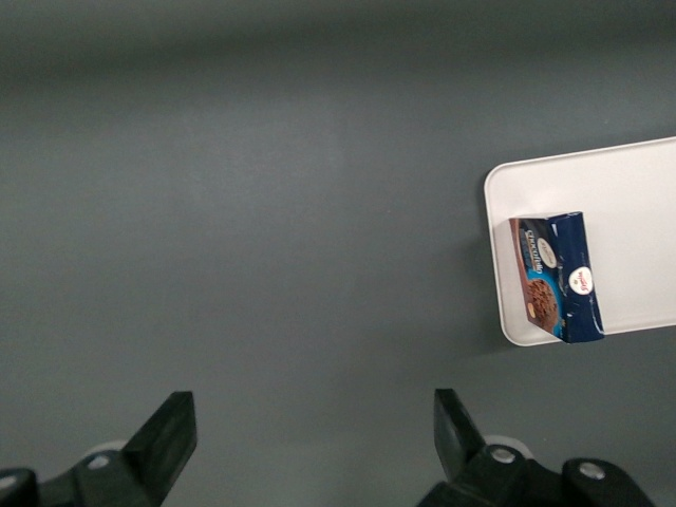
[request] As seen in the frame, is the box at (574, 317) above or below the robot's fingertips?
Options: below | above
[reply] above
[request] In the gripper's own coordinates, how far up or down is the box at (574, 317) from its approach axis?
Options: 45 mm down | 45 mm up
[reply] 45 mm down
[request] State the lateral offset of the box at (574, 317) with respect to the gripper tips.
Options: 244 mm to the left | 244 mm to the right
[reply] 244 mm to the right
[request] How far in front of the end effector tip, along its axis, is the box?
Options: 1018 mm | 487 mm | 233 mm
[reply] 233 mm
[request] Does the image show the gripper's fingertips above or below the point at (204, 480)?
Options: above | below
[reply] above
